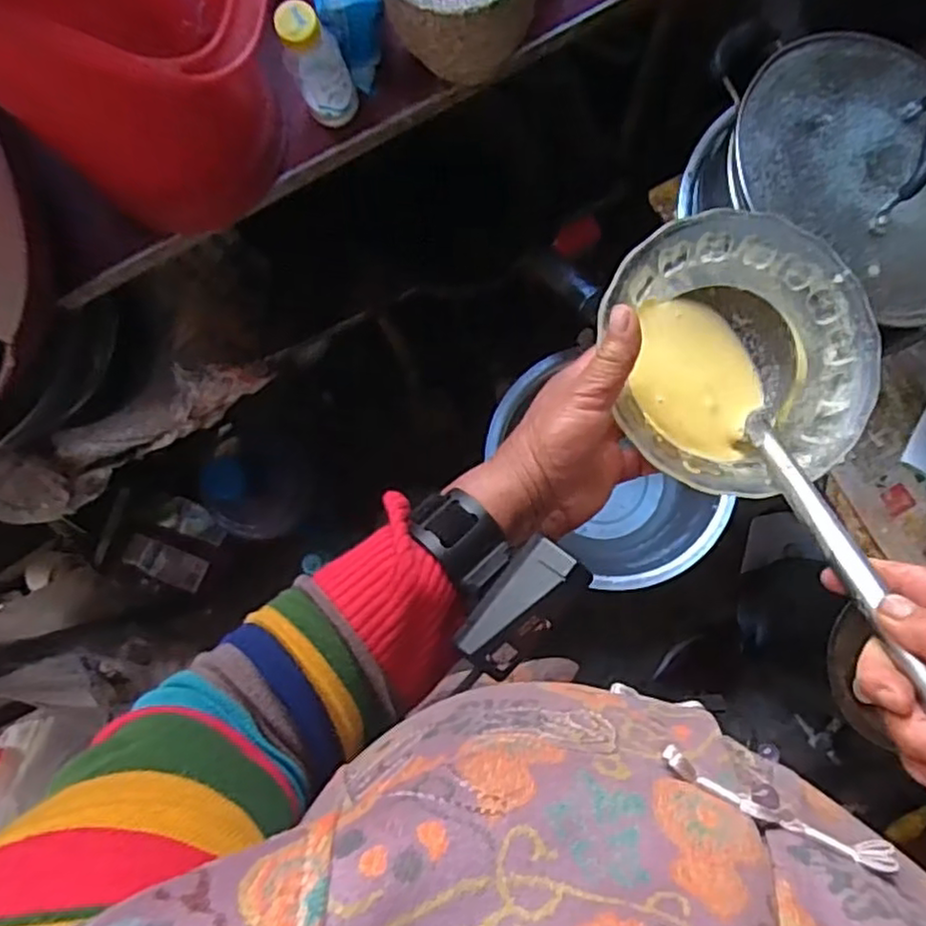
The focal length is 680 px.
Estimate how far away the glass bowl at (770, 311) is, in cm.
40.5
